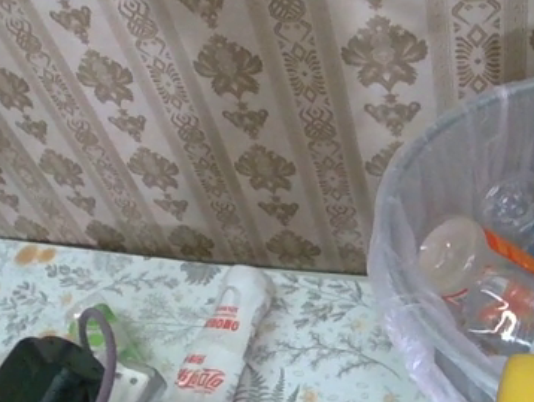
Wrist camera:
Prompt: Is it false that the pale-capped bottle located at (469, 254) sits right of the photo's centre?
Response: no

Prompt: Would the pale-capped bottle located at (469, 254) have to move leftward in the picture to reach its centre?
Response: yes

